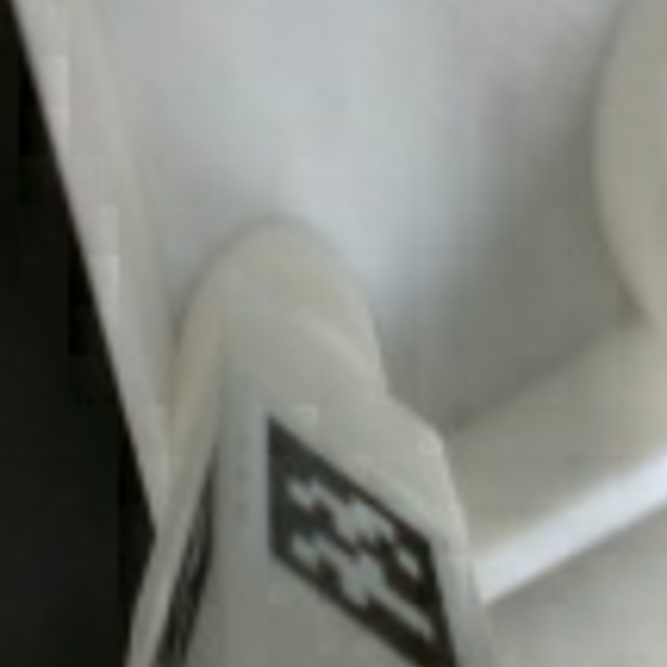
Would you say the spot at pixel (21,402) is behind the spot at pixel (408,483), depth-wise, from the camera's view?
yes
Which one is farther, camera-wise: the spot at pixel (358,645) or the spot at pixel (90,196)?
spot at pixel (90,196)
Are the camera and the spot at pixel (158,333) separated by more than 7 in?
no
What is the distance between the camera and the spot at pixel (470,158)? In inches, please. Digits only.
6.0
